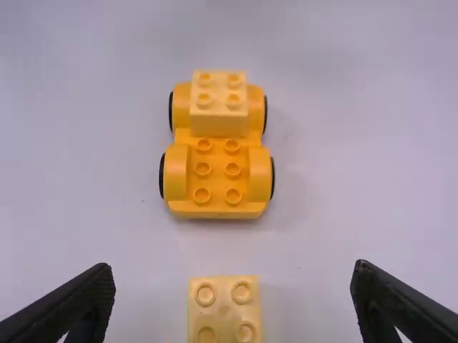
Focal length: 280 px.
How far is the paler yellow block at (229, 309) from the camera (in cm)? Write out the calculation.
Actual span ≈ 3.2 cm
Opposite edges: (188, 309), (260, 309)
Span in pixels = 260 - 188 = 72 px
Depth = focal length · actual span / span in pixels = 280 · 3.2 / 72 = 12.4 cm
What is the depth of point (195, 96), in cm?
15.8
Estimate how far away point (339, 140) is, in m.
0.203
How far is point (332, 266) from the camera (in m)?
0.157
